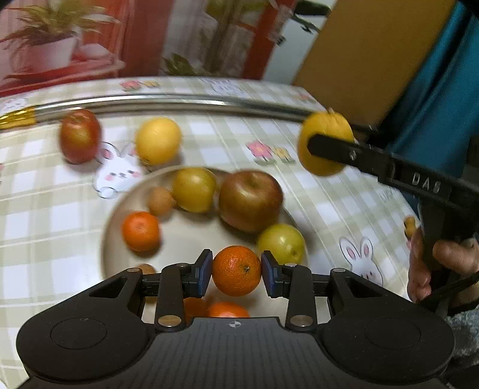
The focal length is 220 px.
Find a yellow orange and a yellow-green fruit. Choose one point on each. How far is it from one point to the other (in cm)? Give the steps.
Yellow orange: pixel (328, 124), depth ≈ 16.2 cm
Yellow-green fruit: pixel (194, 188), depth ≈ 20.4 cm
Gap in the image plane ≈ 12.4 cm
Depth gap = 20.4 - 16.2 = 4.2 cm
Total distance = sqrt(gap in the image plane^2 + depth gap^2) = sqrt(12.4^2 + 4.2^2) = 13.1 cm
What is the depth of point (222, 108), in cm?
36.2
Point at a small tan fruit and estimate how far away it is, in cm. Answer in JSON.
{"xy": [161, 200], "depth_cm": 20.4}
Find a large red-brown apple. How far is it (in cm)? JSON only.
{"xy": [251, 200], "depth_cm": 19.7}
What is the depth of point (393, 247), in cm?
31.7
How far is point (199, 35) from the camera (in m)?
0.519
